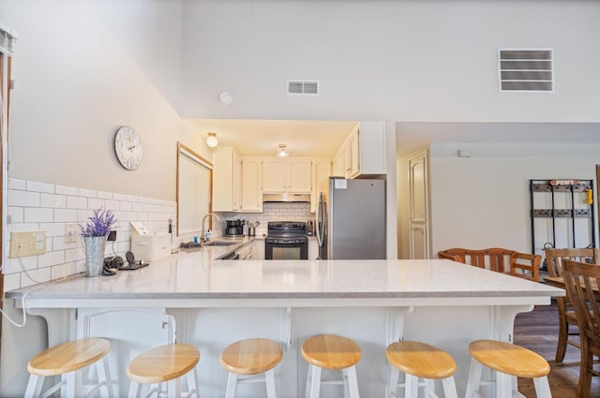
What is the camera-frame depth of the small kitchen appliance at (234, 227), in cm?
441.0
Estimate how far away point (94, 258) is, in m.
1.439
